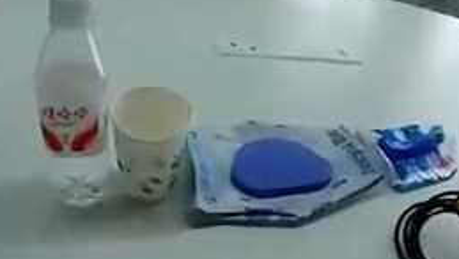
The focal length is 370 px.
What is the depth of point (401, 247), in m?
0.340
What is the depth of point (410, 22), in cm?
117.3
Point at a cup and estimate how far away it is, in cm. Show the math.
Location: (153, 119)
Opposite edges: (152, 87), (152, 201)
Span in pixels = 201 - 87 = 114 px
Physical span ≈ 9.6 cm
Distance from the camera = focal length * physical span / span in pixels = 370 * 9.6 / 114 = 31.2 cm
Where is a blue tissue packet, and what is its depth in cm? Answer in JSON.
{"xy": [417, 151], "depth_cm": 46.2}
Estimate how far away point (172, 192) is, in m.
0.324
